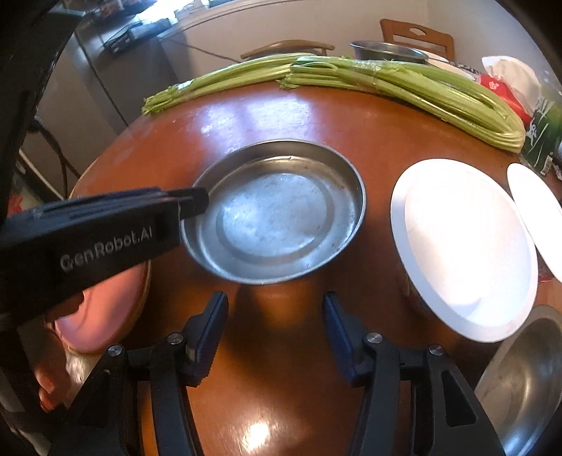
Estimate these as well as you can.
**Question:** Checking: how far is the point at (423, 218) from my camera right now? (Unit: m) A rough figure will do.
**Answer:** 0.09

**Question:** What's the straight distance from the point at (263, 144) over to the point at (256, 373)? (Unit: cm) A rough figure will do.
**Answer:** 17

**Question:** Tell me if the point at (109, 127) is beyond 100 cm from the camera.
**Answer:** No

